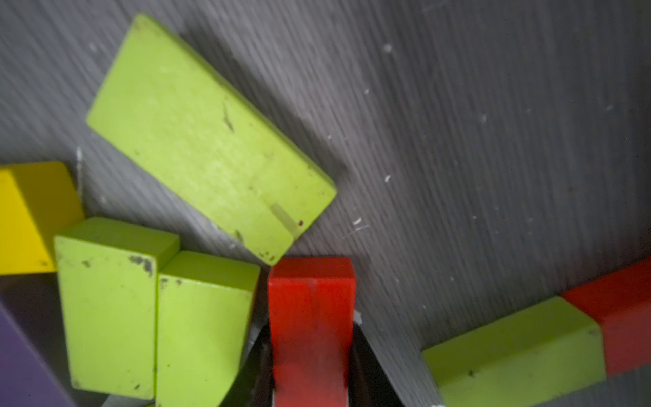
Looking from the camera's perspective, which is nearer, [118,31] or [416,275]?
[118,31]

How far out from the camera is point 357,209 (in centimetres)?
7.8

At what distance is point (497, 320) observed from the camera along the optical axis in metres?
0.093

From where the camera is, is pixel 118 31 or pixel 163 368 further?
pixel 163 368

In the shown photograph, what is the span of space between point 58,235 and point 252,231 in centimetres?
5.7

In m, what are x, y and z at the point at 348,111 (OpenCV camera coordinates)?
(0.010, -0.026, 0.069)

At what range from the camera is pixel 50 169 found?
0.225 feet

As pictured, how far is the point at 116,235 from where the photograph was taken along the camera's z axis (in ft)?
0.237

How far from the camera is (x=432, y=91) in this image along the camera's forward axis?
67 mm

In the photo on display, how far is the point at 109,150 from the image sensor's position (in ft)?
0.236

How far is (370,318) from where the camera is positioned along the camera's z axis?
3.63 inches

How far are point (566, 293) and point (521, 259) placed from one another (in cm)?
2.6

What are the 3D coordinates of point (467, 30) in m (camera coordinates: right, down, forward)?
(0.043, -0.045, 0.063)

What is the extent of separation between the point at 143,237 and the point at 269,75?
0.206 ft

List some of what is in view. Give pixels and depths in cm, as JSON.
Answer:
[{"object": "red block", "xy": [311, 293], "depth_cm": 7.2}]

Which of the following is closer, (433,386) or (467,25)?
(467,25)

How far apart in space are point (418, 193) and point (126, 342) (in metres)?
0.111

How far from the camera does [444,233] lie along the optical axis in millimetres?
81
